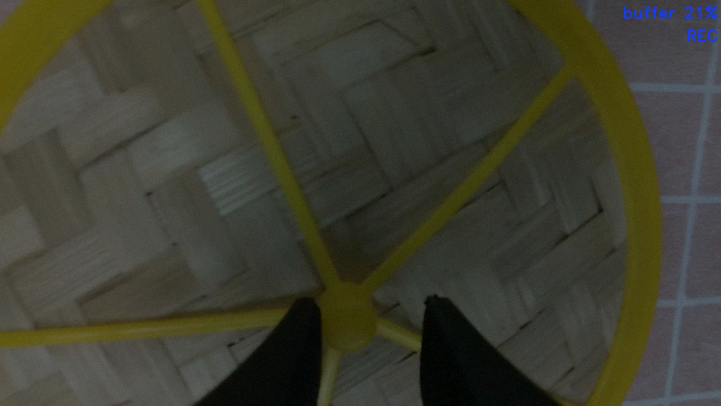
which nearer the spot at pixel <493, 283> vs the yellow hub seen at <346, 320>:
the yellow hub seen at <346, 320>
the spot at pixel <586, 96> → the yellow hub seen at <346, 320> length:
4.0 in
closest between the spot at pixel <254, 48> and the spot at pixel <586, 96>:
the spot at pixel <254, 48>
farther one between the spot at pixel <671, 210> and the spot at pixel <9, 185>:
the spot at pixel <671, 210>
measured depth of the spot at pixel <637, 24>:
6.9 in
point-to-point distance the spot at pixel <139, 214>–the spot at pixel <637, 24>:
6.8 in
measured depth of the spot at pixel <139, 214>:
5.2 in
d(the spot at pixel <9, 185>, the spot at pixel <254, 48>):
2.8 in
